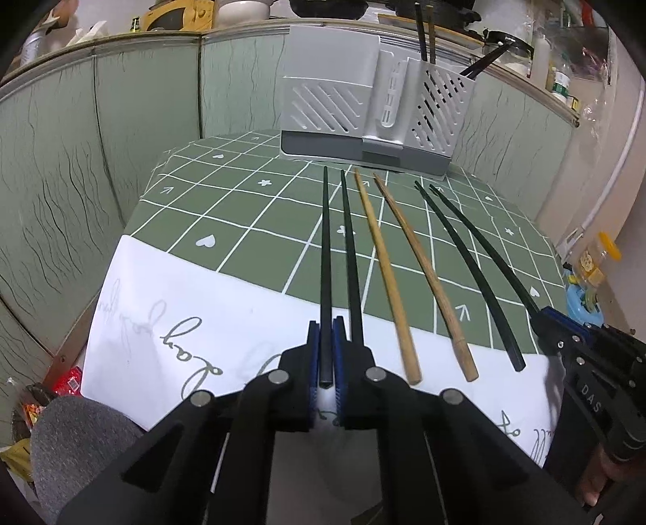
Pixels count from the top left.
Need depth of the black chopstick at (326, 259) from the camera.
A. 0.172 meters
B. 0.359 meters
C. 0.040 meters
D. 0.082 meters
A
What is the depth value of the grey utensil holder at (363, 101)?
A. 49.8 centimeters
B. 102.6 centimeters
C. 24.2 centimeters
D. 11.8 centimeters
C
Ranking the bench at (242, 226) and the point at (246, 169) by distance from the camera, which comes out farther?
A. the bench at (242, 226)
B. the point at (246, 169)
B
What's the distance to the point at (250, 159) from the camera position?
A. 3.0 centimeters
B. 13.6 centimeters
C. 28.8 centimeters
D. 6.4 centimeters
C
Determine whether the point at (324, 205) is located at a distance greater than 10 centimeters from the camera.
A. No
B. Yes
B
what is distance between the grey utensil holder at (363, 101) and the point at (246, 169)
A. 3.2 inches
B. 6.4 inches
B
